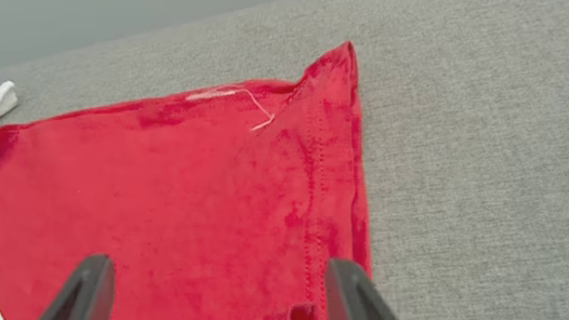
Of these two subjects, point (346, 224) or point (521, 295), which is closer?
point (521, 295)

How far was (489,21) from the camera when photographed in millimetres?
302

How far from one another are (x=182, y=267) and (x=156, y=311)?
0.021 meters

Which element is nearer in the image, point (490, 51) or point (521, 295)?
point (521, 295)

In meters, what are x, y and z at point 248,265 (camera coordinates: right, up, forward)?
(-0.014, -0.040, 0.200)

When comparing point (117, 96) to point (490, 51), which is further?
point (117, 96)

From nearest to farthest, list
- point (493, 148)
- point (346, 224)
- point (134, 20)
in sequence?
point (346, 224), point (493, 148), point (134, 20)

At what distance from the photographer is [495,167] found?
0.727 feet

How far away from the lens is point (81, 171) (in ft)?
0.861

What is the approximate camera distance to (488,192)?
0.695ft

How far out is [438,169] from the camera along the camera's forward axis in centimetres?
22.5

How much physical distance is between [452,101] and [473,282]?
0.321 feet

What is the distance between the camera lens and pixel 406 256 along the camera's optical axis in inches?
7.72

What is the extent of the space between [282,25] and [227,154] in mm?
134

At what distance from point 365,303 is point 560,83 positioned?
0.196 meters

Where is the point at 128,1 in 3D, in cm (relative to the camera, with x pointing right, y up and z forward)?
(-18.0, 18.2, 61.4)

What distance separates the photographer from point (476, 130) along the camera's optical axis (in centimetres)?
23.8

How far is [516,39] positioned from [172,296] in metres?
0.207

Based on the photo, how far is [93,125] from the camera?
0.944ft

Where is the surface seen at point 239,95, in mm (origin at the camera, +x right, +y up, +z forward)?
(-23, 32, 276)

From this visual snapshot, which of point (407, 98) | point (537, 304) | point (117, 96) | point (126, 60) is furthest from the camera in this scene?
point (126, 60)

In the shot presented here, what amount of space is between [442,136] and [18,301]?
192 millimetres

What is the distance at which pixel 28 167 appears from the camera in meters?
0.275
